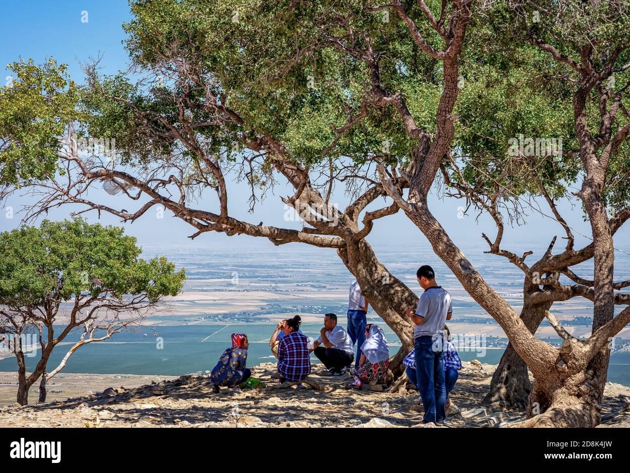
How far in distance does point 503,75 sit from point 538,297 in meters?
3.75

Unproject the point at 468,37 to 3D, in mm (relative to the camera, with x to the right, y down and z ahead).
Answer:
(2417, -3136, 9750)

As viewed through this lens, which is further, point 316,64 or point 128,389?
point 128,389

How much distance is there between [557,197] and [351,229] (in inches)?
146

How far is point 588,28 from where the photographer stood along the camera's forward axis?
858cm

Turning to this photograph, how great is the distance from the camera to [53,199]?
10557 millimetres

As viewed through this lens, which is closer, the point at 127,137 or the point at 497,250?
the point at 497,250

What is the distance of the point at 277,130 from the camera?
10.0m

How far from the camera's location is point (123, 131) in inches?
440

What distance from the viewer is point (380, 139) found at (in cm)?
1031

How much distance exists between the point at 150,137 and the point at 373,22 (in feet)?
17.2

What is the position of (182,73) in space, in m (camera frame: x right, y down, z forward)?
(-2.33, -2.87, 10.82)

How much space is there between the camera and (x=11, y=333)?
18846 mm

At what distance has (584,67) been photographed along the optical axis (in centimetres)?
918

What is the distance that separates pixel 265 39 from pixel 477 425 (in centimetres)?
629

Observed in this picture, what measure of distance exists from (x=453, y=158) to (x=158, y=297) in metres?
11.7

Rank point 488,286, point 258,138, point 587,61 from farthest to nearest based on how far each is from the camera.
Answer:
point 258,138 > point 587,61 > point 488,286

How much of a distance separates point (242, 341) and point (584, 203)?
5741mm

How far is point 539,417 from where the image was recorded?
7.07 meters

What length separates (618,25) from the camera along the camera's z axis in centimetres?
847

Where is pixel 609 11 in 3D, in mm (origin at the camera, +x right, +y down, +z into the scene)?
(4158, -3168, 8738)

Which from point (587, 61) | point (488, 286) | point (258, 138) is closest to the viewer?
point (488, 286)

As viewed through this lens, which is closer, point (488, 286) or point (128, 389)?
point (488, 286)
